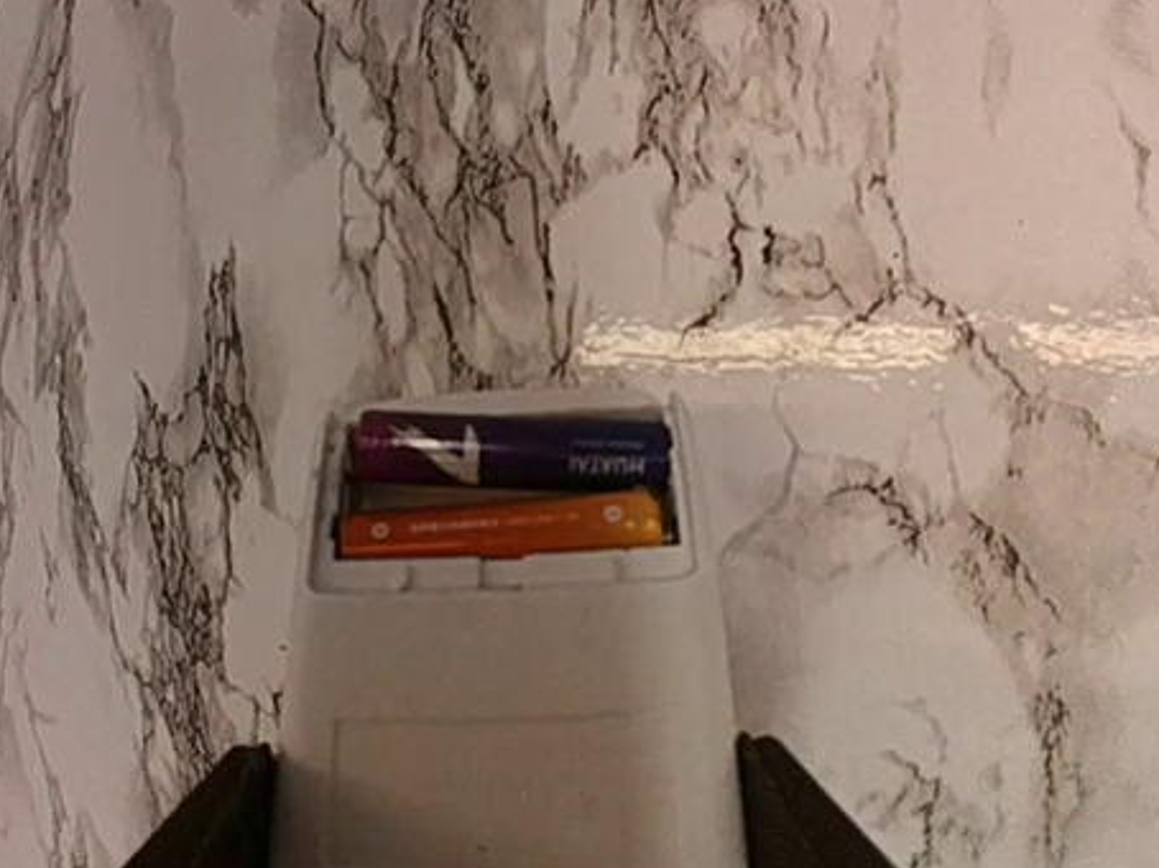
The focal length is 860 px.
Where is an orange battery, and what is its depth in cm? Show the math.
Location: (616, 519)
Edges: (339, 543), (662, 517)
Size in pixels = sqrt((662 - 339)**2 + (543 - 517)**2) = 324 px
Real size ~ 4.2 cm
Depth = focal length * real size / size in pixels = 860 * 4.2 / 324 = 11.1 cm
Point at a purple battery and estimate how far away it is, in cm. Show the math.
Location: (402, 448)
Edges: (353, 448), (669, 455)
Size in pixels = sqrt((669 - 353)**2 + (455 - 448)**2) = 316 px
Real size ~ 4.3 cm
Depth = focal length * real size / size in pixels = 860 * 4.3 / 316 = 11.7 cm
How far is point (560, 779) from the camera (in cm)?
8.4
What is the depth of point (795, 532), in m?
0.150
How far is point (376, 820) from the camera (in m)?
0.083
